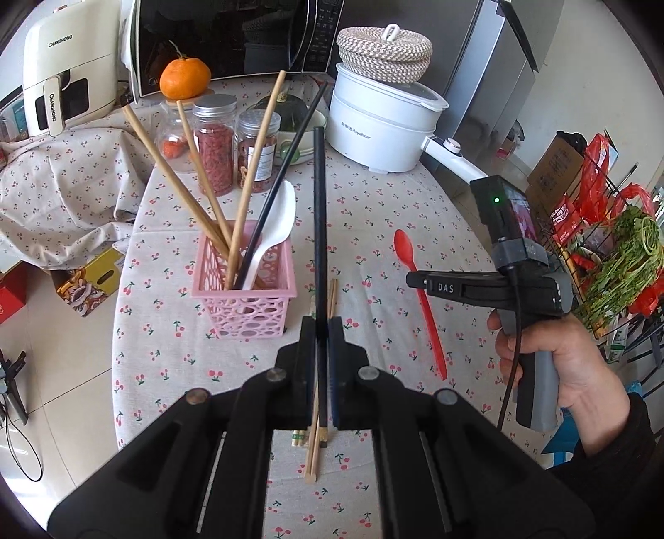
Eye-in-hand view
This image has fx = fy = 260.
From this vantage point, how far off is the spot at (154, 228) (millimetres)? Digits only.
300

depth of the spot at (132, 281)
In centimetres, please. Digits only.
24.9

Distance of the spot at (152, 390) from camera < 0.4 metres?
Yes

